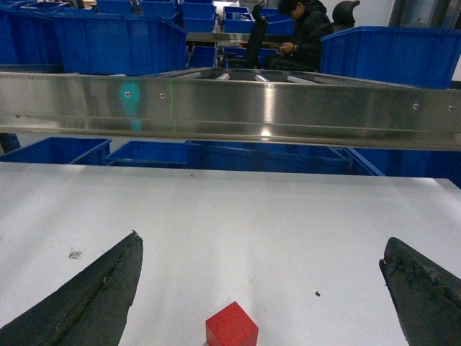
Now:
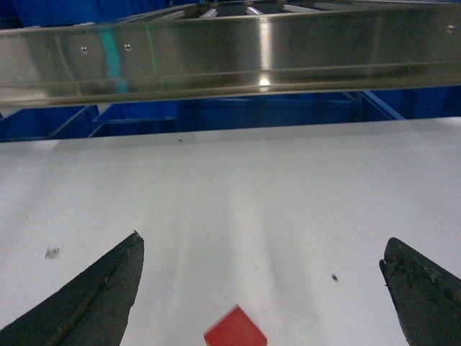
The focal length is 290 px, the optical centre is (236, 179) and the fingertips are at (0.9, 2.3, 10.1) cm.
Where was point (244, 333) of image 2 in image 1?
[240, 322]
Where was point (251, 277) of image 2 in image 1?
[245, 287]
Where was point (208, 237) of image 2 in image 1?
[212, 253]
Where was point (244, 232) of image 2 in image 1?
[242, 252]
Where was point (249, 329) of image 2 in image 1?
[244, 316]
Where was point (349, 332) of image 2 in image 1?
[328, 336]
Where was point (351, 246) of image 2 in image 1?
[334, 271]
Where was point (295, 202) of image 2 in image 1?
[287, 232]
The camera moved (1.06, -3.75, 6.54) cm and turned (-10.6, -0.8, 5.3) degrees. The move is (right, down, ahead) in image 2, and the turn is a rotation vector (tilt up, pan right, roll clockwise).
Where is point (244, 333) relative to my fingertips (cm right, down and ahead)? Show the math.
In image 1: (240, 322)
Lens distortion: small
With the camera's turn undone = (240, 322) rotated by (10.6, 0.8, -5.3) degrees = (254, 259)
Disparity in y = 259 - 333 = -74 px
Pixels from centre = 259 - 179 = 80 px
Depth = (focal length * move down - pixels from centre * move ahead) / disparity = (290 * (-3.75) - 80 * 6.54) / (-74) = (-1087.5 - 523.2) / (-74) = -1610.7 / (-74) = 21.8 cm
Right of the camera = (x - centre x) * depth / focal length = (244 - 236) * 21.8 / 290 = 0.6 cm
Down from the camera = (y - centre y) * depth / focal length = (333 - 179) * 21.8 / 290 = 11.6 cm
Offset = (right, down, depth) - fingertips = (0.6, 11.6, 21.8) - (0.9, 2.3, 10.1) = (-0.3, 9.3, 11.7) cm
Between the fingers? no
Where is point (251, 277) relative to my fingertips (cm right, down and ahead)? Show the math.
In image 1: (245, 287)
Lens distortion: small
With the camera's turn undone = (245, 287) rotated by (10.6, 0.8, -5.3) degrees = (256, 228)
Disparity in y = 228 - 277 = -49 px
Pixels from centre = 228 - 179 = 49 px
Depth = (focal length * move down - pixels from centre * move ahead) / disparity = (290 * (-3.75) - 49 * 6.54) / (-49) = (-1087.5 - 320.46) / (-49) = -1407.96 / (-49) = 28.7 cm
Right of the camera = (x - centre x) * depth / focal length = (251 - 236) * 28.7 / 290 = 1.5 cm
Down from the camera = (y - centre y) * depth / focal length = (277 - 179) * 28.7 / 290 = 9.7 cm
Offset = (right, down, depth) - fingertips = (1.5, 9.7, 28.7) - (0.9, 2.3, 10.1) = (0.6, 7.4, 18.6) cm
Between the fingers? no
